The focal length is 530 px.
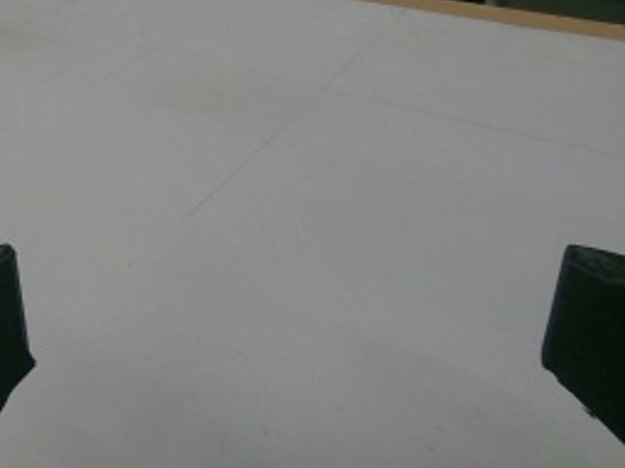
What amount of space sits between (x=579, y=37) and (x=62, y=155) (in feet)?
1.093

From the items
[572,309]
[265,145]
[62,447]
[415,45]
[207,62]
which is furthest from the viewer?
[415,45]

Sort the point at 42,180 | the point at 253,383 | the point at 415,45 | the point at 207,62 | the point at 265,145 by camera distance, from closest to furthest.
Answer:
the point at 253,383 < the point at 42,180 < the point at 265,145 < the point at 207,62 < the point at 415,45

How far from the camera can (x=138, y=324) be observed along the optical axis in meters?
0.167

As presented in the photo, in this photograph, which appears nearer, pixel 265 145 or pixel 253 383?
pixel 253 383

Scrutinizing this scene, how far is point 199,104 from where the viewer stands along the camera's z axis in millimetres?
282

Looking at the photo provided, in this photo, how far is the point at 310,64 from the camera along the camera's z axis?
32.4 cm

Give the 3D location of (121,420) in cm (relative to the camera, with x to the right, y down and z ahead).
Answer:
(-5.3, 5.2, 14.2)

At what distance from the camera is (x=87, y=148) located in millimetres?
243

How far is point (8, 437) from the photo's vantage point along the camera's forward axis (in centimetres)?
13.4

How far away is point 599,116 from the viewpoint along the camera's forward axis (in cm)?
29.3

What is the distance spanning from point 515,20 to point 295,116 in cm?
21.7

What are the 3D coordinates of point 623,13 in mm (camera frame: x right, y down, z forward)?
(712, -511, 1351)

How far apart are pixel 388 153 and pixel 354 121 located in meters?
0.032

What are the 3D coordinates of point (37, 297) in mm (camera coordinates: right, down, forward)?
(-94, 22, 172)

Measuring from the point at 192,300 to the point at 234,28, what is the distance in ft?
0.821

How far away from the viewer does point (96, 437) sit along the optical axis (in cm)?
13.7

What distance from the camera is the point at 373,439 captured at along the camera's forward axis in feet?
0.478

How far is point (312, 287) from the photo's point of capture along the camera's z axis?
18.7 cm

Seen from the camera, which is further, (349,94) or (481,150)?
(349,94)

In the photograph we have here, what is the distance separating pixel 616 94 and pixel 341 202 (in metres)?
0.186

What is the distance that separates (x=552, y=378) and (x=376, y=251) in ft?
0.229

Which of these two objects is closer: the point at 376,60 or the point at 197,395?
the point at 197,395
